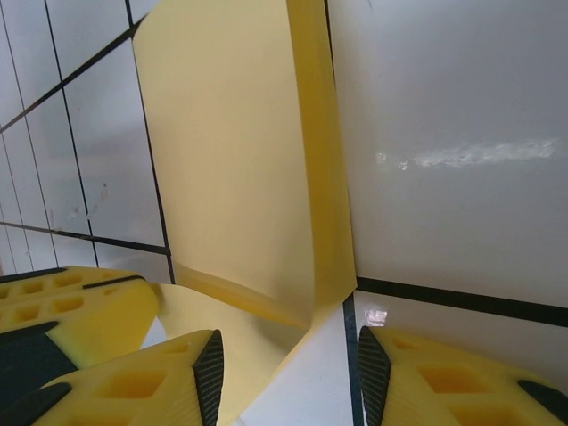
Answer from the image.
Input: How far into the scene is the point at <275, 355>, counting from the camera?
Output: Its depth is about 11.3 cm.
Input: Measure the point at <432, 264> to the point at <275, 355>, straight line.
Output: Estimated: 5.9 cm.
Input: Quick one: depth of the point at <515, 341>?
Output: It's 7.4 cm away.
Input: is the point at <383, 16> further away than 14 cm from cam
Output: no
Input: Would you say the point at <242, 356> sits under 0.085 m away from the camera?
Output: no
